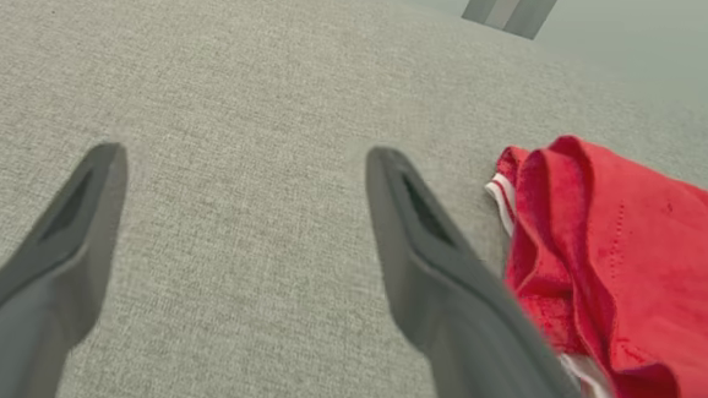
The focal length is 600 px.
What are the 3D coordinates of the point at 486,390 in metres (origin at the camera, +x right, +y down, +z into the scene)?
(0.014, 0.021, 0.072)

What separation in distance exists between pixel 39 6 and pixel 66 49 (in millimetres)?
45

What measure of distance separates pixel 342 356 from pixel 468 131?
16.1cm

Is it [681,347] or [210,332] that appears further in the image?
[681,347]

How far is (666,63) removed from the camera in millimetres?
824

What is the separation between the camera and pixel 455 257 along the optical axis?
0.084 metres

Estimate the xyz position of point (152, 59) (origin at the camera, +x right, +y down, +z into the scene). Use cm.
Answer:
(-10.1, -7.1, 28.4)

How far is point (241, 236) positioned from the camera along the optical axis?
22.9cm

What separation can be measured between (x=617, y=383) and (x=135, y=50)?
0.244 m

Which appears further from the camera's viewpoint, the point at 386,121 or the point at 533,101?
the point at 533,101

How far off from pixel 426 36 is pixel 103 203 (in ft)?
1.183

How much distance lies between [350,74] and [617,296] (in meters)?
0.172

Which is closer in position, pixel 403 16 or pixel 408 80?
pixel 408 80

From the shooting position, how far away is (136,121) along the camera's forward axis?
249 mm

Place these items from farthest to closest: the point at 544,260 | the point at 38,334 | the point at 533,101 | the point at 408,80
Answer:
the point at 533,101 → the point at 408,80 → the point at 544,260 → the point at 38,334

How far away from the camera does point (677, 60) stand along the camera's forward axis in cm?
82.2

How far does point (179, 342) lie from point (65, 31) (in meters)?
0.181

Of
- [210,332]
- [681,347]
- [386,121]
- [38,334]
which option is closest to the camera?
[38,334]

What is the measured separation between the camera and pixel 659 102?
0.456m

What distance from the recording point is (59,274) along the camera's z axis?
0.233 feet

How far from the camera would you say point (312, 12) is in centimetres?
38.2

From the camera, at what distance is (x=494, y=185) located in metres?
0.294

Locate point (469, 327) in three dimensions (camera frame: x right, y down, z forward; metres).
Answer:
(0.013, 0.015, 0.077)
